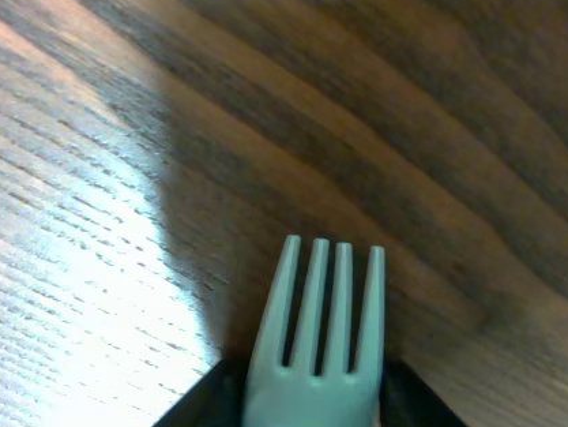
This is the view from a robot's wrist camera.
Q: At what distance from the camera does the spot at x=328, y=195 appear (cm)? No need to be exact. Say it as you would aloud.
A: Eight centimetres
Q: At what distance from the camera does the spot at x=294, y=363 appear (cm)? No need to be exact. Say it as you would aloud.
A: Eight centimetres
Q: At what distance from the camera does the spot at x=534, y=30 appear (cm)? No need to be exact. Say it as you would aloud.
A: Six centimetres
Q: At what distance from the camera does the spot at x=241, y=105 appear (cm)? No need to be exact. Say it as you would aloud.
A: Seven centimetres
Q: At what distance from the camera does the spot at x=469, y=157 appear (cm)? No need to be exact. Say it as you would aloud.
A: Seven centimetres
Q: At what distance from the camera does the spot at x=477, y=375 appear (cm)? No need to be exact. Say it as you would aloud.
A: Nine centimetres
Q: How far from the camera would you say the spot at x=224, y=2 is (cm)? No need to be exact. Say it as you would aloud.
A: Seven centimetres
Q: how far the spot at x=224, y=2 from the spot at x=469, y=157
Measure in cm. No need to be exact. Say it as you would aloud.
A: Five centimetres
